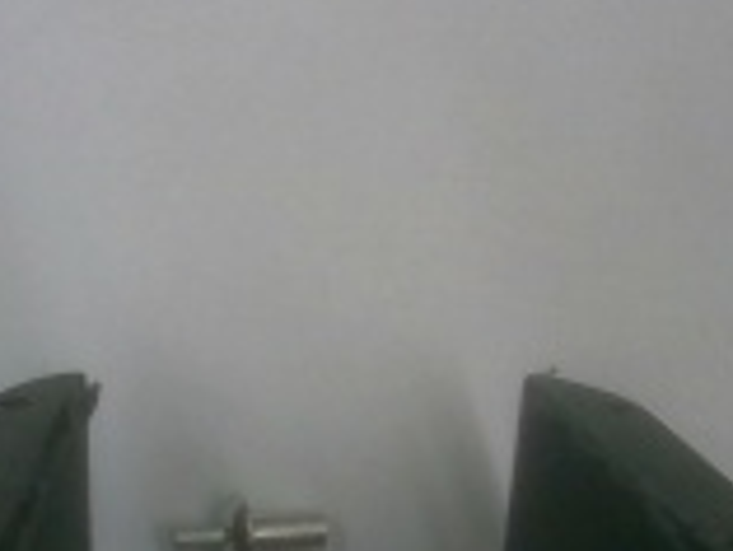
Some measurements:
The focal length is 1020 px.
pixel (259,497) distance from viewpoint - 0.12 metres.
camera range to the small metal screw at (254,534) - 0.11 metres.
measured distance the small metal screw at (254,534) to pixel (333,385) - 0.02 metres.
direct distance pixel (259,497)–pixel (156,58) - 0.06 metres.
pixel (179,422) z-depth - 0.12 metres.
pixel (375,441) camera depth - 0.12 metres.
